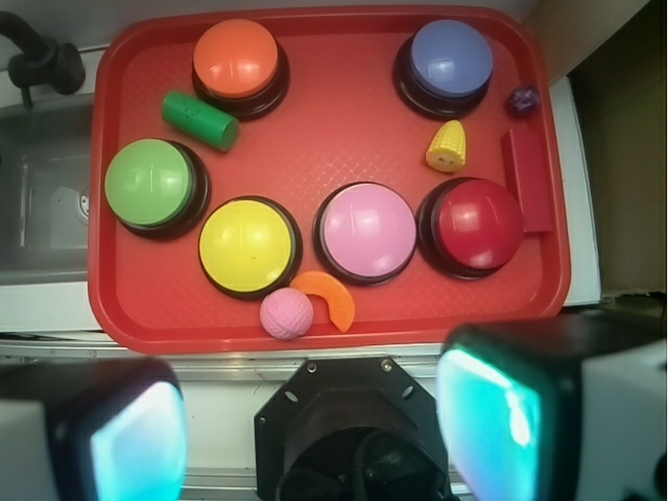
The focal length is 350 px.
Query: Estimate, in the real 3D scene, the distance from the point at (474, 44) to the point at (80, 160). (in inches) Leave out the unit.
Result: 14.4
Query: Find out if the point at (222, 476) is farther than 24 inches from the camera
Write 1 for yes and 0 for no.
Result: 0
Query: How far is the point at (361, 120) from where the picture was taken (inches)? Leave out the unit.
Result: 12.1
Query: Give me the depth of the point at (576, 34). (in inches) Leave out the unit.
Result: 9.9
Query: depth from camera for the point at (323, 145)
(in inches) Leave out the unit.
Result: 12.0
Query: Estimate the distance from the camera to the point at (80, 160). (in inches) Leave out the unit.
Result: 12.1
